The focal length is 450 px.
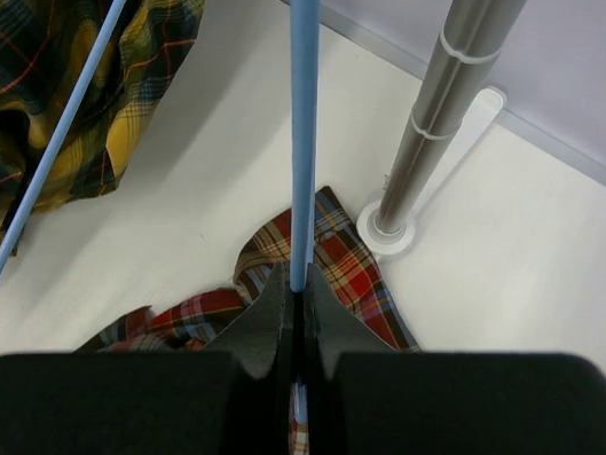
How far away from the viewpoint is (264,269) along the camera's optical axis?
0.402 metres

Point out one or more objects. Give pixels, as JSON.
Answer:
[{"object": "light-blue hanger", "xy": [305, 106]}]

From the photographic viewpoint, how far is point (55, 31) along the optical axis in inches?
12.27

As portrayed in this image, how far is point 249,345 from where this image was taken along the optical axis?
0.268ft

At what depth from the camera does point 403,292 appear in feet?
1.452

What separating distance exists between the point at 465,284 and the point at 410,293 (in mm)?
55

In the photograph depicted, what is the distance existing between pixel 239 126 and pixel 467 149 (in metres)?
0.244

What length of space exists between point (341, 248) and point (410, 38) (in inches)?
9.67

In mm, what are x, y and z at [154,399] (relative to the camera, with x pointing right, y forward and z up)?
(-11, 33, -12)

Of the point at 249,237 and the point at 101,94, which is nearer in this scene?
the point at 101,94

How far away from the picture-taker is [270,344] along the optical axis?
8.2 centimetres

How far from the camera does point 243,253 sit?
0.426 meters

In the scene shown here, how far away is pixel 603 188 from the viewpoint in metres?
0.461

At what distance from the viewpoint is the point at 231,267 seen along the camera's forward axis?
17.79 inches

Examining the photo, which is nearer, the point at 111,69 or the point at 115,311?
the point at 111,69

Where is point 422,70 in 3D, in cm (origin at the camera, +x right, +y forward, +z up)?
(13.4, 49.6, 17.6)

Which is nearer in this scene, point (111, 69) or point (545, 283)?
point (111, 69)

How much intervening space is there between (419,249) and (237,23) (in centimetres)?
32.8
